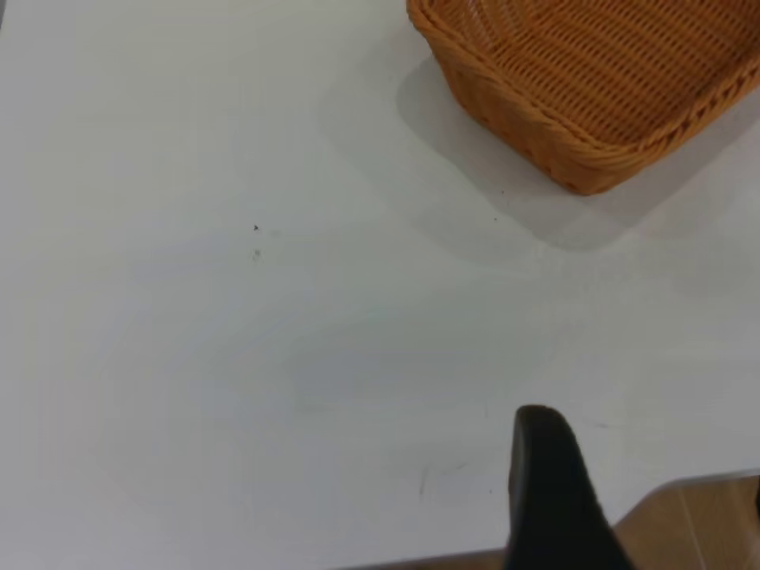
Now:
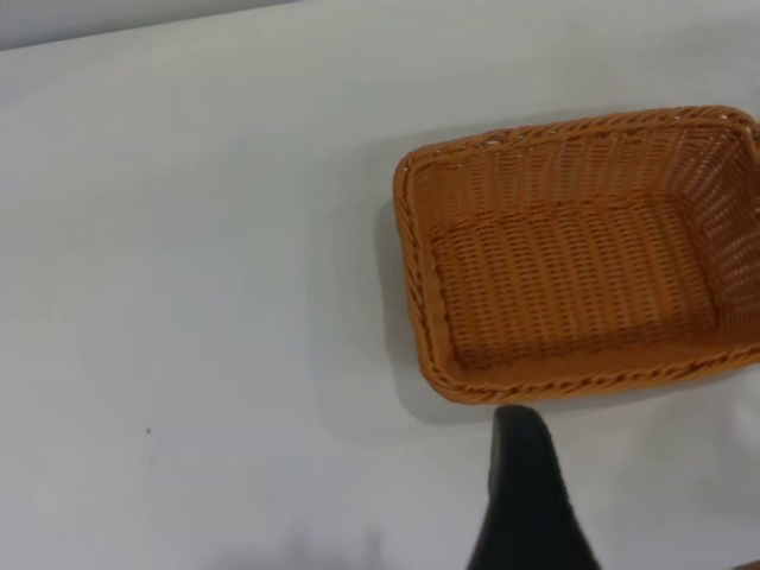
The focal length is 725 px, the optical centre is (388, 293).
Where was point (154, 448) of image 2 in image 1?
[264, 243]
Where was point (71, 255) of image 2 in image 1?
[204, 66]
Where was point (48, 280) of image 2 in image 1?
[178, 87]
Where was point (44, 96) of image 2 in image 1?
out of view
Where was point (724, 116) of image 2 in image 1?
out of view
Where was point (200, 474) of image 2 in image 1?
[308, 271]
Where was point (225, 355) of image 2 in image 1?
[346, 162]
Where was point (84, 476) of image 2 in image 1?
[189, 263]
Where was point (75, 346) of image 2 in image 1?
[196, 144]
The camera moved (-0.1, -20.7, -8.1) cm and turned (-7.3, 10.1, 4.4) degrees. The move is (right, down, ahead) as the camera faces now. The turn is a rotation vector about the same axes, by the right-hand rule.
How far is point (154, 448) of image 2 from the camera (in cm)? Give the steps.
In image 1: (264, 243)
Lens distortion: small
With the camera's turn undone = (264, 243) rotated by (7.3, -10.1, -4.4) degrees = (116, 159)
Disparity in y = 159 - 448 = -289 px
Pixels from centre = 159 - 293 = -134 px
Depth = (focal length * move down - pixels from centre * move ahead) / disparity = (725 * (-20.7) - (-134) * (-8.1)) / (-289) = (-15007.5 - 1085.4) / (-289) = -16092.9 / (-289) = 55.7 cm
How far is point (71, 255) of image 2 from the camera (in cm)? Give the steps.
In image 1: (204, 66)
Lens distortion: small
With the camera's turn undone = (204, 66) rotated by (7.3, -10.1, -4.4) degrees = (23, -38)
Disparity in y = -38 - 255 = -293 px
Pixels from centre = -38 - 293 = -331 px
Depth = (focal length * move down - pixels from centre * move ahead) / disparity = (725 * (-20.7) - (-331) * (-8.1)) / (-293) = (-15007.5 - 2681.1) / (-293) = -17688.6 / (-293) = 60.4 cm
